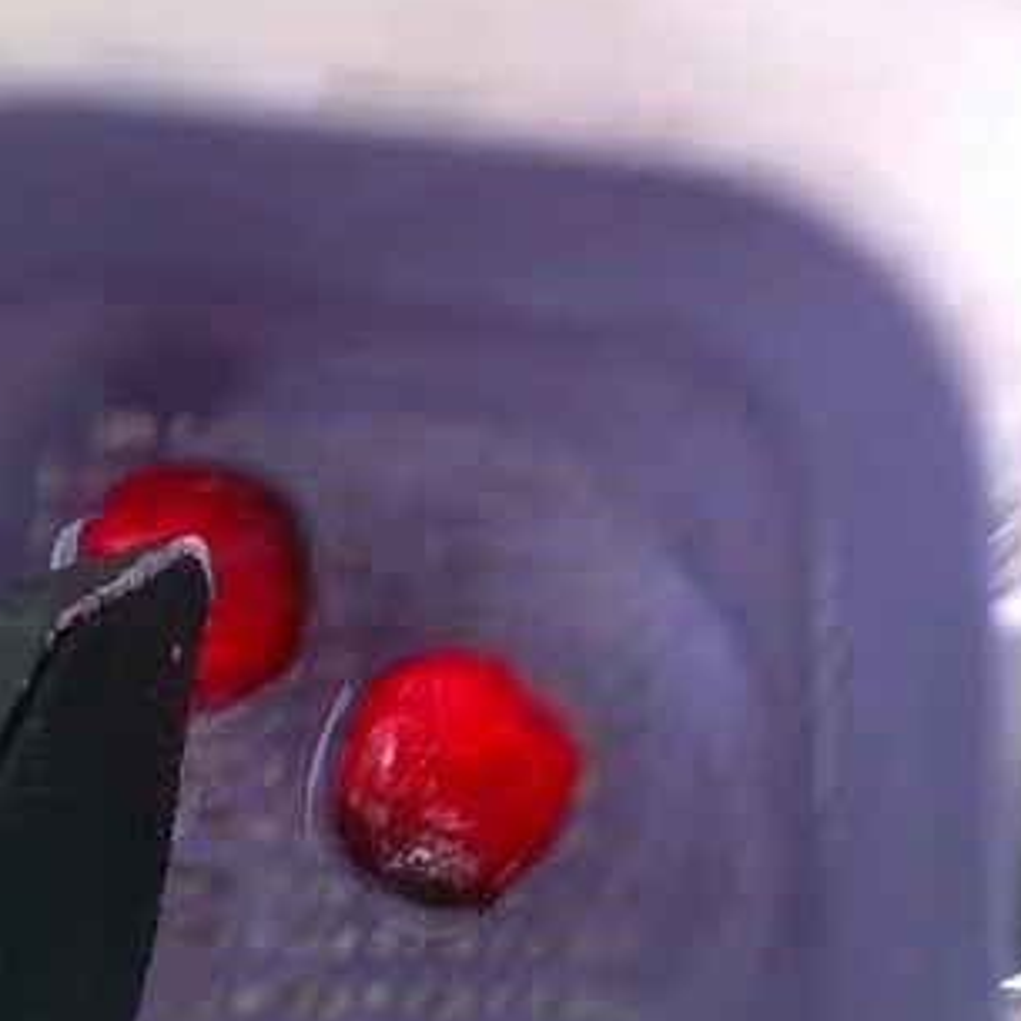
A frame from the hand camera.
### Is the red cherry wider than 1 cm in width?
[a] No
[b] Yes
[b]

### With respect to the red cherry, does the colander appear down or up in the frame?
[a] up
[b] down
[a]

